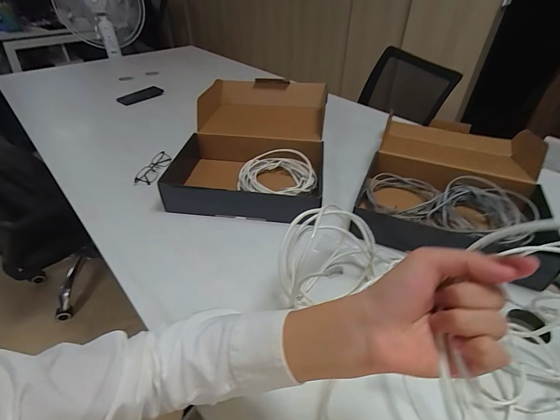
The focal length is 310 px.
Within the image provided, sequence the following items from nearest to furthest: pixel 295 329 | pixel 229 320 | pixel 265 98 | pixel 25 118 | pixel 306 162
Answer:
pixel 295 329 → pixel 229 320 → pixel 306 162 → pixel 265 98 → pixel 25 118

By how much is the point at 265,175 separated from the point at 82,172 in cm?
114.5

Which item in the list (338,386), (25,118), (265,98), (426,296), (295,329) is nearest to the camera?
(426,296)

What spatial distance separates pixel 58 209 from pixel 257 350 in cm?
110.9

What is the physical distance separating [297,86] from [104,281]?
4.304ft

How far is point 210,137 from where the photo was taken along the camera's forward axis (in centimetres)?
81.7

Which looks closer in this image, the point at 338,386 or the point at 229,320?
the point at 229,320

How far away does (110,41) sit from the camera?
1.727m

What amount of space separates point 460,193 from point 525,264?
50.5 cm

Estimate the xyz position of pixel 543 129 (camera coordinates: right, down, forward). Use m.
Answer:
(1.256, -0.383, 1.462)

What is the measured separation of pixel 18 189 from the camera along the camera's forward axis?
3.282 ft

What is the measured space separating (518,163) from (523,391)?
0.656m

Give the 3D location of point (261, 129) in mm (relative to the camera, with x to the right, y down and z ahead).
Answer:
(-68, -293, 1120)

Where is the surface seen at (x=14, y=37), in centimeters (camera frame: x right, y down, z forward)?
(-180.2, -116.7, 208.2)

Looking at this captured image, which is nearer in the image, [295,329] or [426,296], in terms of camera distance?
[426,296]

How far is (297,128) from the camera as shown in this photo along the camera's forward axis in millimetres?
1078

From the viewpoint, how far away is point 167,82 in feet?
4.027

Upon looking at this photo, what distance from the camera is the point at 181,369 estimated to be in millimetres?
303

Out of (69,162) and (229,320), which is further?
(69,162)

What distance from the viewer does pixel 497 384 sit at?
40.5cm

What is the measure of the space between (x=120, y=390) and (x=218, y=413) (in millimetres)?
157

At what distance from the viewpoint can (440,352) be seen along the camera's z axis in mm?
219

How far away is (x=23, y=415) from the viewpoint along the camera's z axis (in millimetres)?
223
